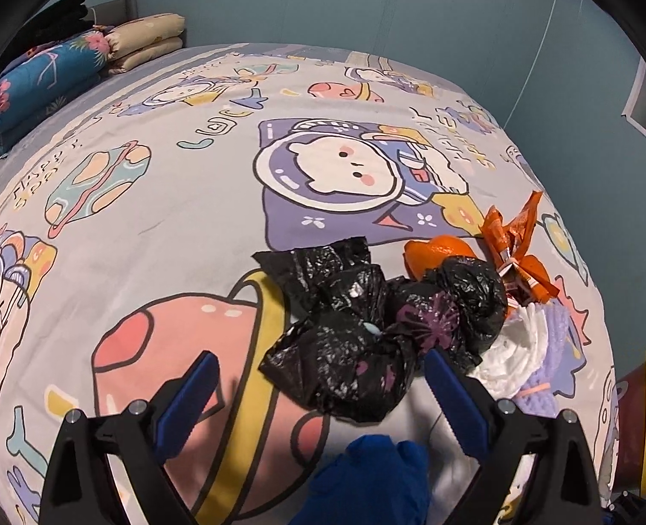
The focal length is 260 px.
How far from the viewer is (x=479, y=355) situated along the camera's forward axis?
13.2 cm

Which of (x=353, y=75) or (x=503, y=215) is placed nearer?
(x=503, y=215)

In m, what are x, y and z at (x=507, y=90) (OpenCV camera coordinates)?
(1.053, -1.012, 0.976)

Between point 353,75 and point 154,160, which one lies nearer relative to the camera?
point 154,160

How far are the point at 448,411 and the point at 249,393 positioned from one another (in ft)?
0.34

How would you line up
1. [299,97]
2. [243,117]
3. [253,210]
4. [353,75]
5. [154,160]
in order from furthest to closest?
1. [353,75]
2. [299,97]
3. [243,117]
4. [154,160]
5. [253,210]

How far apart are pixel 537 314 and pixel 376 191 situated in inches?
7.48

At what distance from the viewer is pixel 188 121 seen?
321 millimetres

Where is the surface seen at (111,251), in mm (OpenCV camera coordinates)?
(-184, -13, 174)

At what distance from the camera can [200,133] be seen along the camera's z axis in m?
0.30

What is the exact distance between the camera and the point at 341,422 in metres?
0.13

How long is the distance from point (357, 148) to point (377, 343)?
26.5 centimetres

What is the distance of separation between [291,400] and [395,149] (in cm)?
32.4

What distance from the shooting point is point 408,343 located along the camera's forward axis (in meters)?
0.12

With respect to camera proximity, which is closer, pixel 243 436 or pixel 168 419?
pixel 168 419

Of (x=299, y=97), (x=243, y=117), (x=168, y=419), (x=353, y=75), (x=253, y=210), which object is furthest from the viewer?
(x=353, y=75)

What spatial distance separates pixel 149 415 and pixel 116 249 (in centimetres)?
18.2

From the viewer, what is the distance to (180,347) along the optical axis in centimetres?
14.0

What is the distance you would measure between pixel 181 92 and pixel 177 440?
0.62m

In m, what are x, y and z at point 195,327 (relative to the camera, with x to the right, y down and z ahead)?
(-0.082, 0.041, 0.151)

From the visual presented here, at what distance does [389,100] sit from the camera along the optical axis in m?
0.47

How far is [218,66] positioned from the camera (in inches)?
23.28

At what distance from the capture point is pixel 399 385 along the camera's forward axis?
107mm
